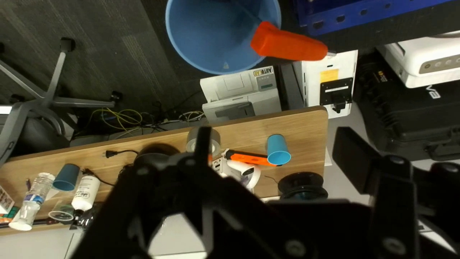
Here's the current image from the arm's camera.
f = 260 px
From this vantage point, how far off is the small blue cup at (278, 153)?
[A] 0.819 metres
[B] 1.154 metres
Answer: [A] 0.819 metres
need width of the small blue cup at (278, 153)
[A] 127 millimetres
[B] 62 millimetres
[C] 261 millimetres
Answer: [B] 62 millimetres
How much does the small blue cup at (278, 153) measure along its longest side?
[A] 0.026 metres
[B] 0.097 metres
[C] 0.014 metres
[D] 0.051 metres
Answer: [B] 0.097 metres
